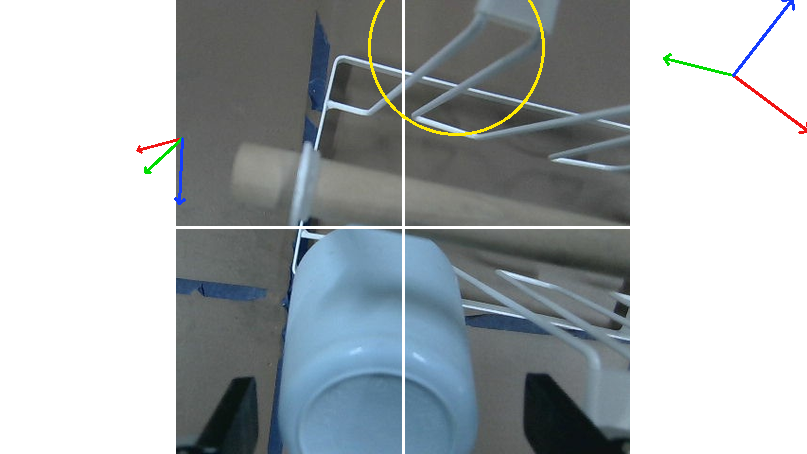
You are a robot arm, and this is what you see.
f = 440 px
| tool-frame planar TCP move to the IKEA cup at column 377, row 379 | left 6 mm; up 22 mm |
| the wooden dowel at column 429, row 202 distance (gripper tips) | 90 mm |
